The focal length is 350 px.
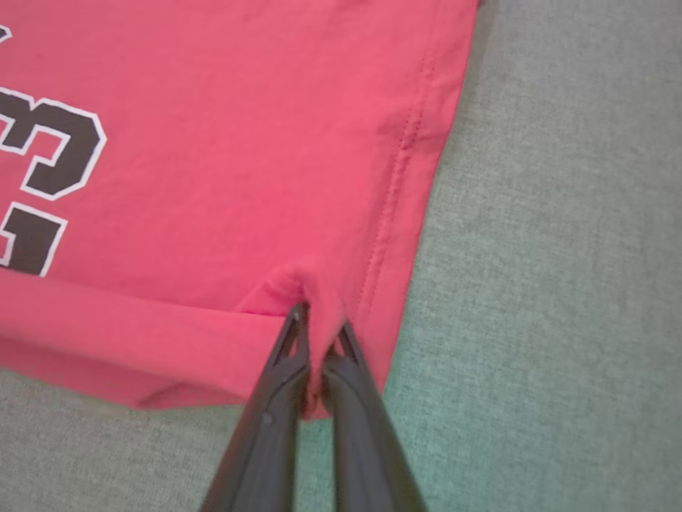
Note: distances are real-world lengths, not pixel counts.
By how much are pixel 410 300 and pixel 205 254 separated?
8.7cm

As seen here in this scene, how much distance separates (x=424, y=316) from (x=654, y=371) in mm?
98

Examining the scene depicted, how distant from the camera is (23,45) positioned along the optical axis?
165 mm

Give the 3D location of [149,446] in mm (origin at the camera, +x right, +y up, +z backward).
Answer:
(-77, -77, -129)

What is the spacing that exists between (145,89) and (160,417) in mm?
147

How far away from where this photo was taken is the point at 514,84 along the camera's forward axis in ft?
0.587

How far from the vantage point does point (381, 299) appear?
13.9 cm

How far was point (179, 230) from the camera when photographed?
14.4cm

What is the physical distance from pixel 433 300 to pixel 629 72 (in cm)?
15.8

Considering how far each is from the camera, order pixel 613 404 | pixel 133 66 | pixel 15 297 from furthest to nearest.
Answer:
pixel 133 66 > pixel 613 404 > pixel 15 297

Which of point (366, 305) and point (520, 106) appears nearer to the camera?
point (366, 305)

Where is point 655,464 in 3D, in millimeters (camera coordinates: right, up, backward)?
(128, -84, -139)

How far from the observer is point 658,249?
16.0cm

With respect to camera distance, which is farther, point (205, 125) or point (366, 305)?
point (205, 125)

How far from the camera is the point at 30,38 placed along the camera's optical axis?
0.547 ft

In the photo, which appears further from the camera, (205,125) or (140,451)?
(205,125)

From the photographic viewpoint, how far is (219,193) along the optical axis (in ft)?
0.491

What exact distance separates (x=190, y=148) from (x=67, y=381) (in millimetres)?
112

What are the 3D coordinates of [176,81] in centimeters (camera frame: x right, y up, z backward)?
(-7.7, 8.2, -16.3)

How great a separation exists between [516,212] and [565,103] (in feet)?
0.211

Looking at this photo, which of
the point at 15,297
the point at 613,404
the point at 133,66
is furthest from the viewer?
the point at 133,66

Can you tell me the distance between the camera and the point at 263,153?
0.512ft

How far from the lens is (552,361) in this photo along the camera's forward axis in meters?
0.145
